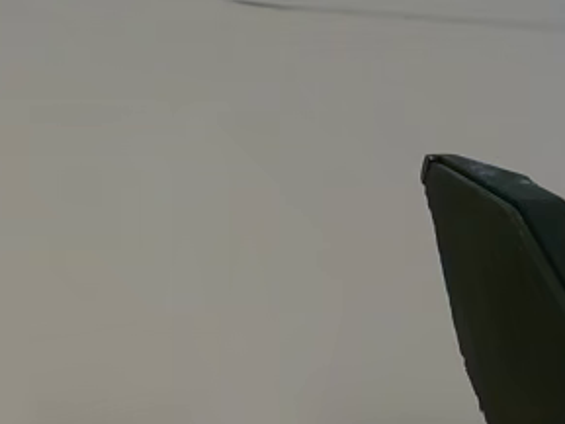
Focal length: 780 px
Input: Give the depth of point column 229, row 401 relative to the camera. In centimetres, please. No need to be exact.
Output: 22 cm
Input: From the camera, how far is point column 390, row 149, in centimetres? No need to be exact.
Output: 33 cm
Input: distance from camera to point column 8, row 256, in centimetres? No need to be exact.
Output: 27 cm
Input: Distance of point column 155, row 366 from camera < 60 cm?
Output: yes
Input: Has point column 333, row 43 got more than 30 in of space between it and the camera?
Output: no
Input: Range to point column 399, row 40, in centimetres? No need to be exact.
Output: 41 cm
